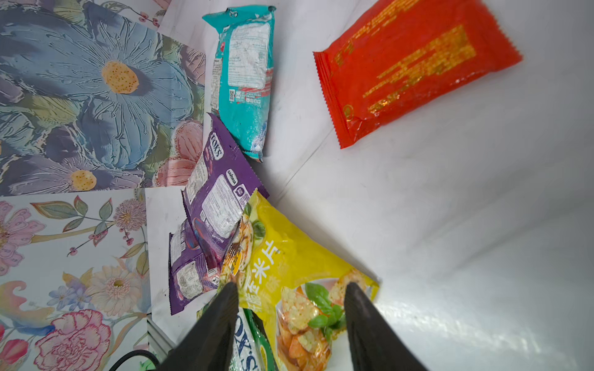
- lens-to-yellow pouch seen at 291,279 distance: 16.8 centimetres.
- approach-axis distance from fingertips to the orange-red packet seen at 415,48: 8.5 centimetres.
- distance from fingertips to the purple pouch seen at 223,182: 17.8 centimetres.
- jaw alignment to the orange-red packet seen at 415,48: Right: 8.0 centimetres, up: 9.6 centimetres.
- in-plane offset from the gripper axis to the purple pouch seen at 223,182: Left: 7.5 centimetres, down: 3.1 centimetres.
